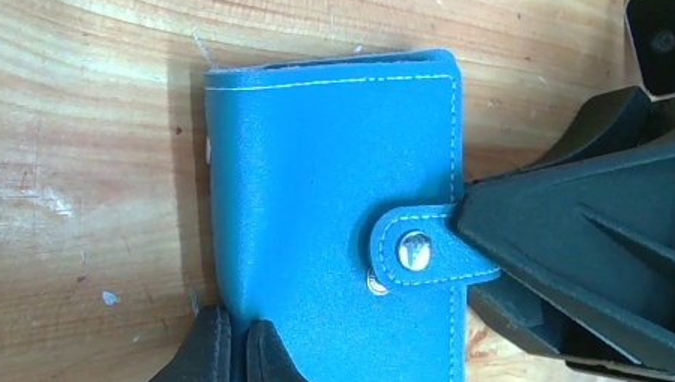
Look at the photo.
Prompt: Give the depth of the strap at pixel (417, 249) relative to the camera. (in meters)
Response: about 0.154 m

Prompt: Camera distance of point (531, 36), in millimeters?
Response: about 229 mm

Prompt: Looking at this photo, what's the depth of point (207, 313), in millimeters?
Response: about 139 mm

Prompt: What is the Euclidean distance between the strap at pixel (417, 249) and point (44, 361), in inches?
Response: about 3.4 in

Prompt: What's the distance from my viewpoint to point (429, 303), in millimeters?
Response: about 162 mm

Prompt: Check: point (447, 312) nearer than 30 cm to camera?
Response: yes

